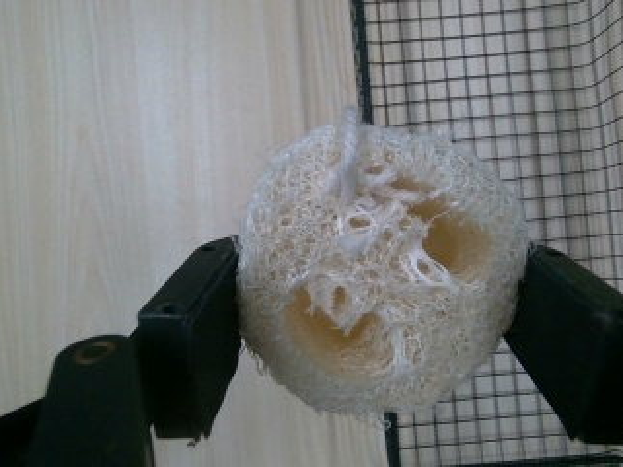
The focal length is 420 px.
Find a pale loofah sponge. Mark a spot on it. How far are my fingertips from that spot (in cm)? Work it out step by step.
Where the fingertips would meet: pixel (365, 257), depth ≈ 11.2 cm
Pale loofah sponge: pixel (382, 240), depth ≈ 7.1 cm
Forward = object depth − fingertip depth = 7.1 − 11.2 = -4.1 cm
Right of the fingertips ≈ 0.0 cm
Down from the fingertips ≈ -0.5 cm
Total distance = √(forward² + right² + down²) = √((-4.1)² + 0.0² + (-0.5)²) = 4.1 cm
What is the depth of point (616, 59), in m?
0.26
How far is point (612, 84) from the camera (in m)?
0.26
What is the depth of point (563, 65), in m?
0.26
